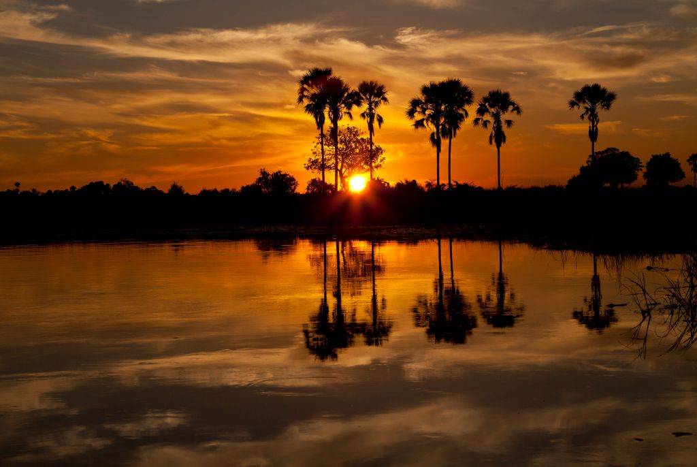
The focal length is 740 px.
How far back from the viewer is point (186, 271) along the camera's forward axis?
20812 mm

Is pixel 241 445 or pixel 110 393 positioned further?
pixel 110 393

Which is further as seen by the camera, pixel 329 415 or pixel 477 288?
pixel 477 288

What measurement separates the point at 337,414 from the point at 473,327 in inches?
193

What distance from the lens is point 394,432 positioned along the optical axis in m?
6.26

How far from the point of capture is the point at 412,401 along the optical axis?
7.15 metres

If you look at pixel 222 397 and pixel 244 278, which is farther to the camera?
pixel 244 278

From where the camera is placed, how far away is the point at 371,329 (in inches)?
444

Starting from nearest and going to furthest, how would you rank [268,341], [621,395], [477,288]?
[621,395], [268,341], [477,288]

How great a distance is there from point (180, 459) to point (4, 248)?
30992mm

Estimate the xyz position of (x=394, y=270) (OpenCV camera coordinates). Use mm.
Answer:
(1248, 1008, 20234)

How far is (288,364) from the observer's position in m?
8.93

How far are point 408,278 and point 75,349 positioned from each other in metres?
9.64

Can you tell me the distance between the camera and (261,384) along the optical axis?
26.1 feet

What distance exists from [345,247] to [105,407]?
76.2ft

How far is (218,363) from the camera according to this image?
9086 mm

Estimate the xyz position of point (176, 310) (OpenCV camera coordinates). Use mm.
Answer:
(-3138, 1411, 13602)

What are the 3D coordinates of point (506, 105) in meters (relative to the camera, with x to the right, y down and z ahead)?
(16.29, -13.14, 76.69)

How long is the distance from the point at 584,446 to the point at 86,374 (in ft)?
18.4

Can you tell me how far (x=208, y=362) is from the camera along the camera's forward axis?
30.0 feet

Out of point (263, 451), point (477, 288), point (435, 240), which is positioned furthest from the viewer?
point (435, 240)

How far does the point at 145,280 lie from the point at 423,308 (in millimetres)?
8443

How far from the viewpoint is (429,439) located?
239 inches
